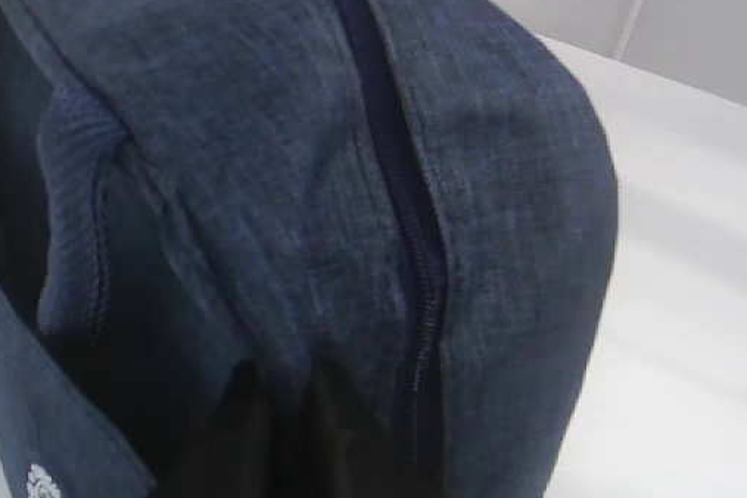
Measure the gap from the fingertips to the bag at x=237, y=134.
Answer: around 0.048 m
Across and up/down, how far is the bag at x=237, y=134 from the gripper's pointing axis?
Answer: 0.008 m left, then 0.045 m up
